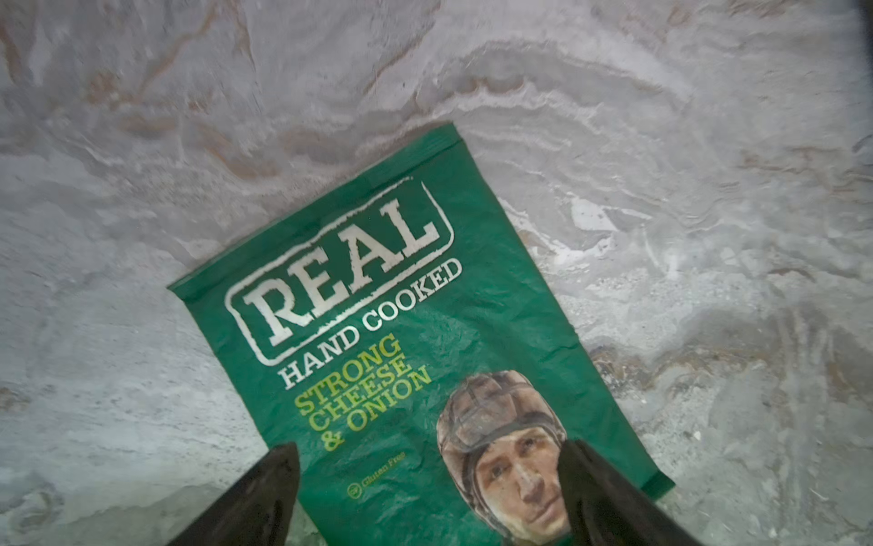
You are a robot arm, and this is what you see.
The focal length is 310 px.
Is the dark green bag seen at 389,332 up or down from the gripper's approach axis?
down
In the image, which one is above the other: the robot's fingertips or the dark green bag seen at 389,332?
the dark green bag seen at 389,332
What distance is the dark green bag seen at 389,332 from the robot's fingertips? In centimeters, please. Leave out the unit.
9.3
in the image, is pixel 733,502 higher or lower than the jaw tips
lower
